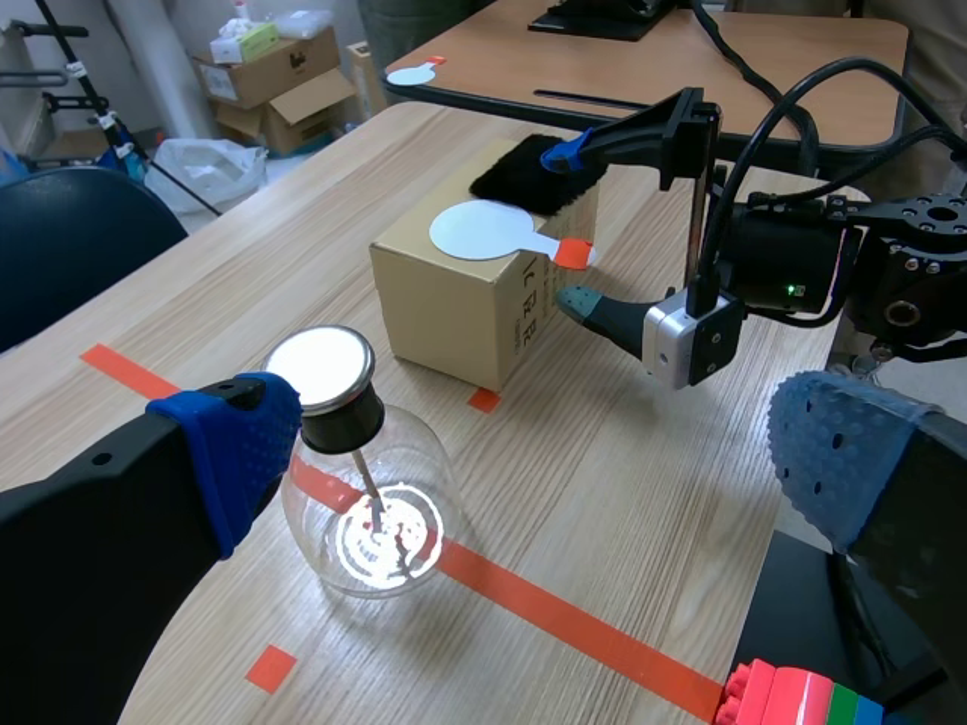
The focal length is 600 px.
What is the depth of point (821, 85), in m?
0.727
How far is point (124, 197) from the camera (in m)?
0.604
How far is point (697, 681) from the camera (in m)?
0.297
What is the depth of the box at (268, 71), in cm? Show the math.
Physical size ~ 48.3 cm
Edge pixels: (203, 87), (337, 56)
Apparent size = sqrt((337 - 203)**2 + (87 - 56)**2) = 138 px
Distance = focal length * physical size / apparent size = 600 * 48.3 / 138 = 210.0 cm
